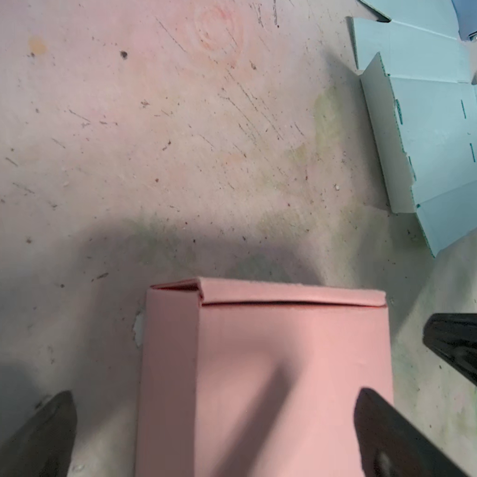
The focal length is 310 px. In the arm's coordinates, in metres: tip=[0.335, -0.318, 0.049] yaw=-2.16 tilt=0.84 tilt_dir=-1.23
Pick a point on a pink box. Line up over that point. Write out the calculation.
Pink box: pixel (263, 357)
Going straight down, the gripper lands at: (209, 405)
Error right in the image ≈ 0.018 m
Error up in the image ≈ 0.011 m
Image right, in the arm's axes = (cos(yaw), sin(yaw)) = (cos(-2.16), sin(-2.16)) = (-0.556, -0.831)
Image up, in the arm's axes = (-sin(yaw), cos(yaw)) = (0.831, -0.556)
Move = error right · image right + error up · image up = 0.018 · (-0.556, -0.831) + 0.011 · (0.831, -0.556) = (-0.001, -0.021) m
Goal = tip + move = (0.335, -0.318) + (-0.001, -0.021) = (0.334, -0.339) m
Distance to move = √((-0.001)² + (-0.021)²) = 0.021 m
Lined up before moving (within 0.02 m)? 0.021 ≥ 0.02, so no
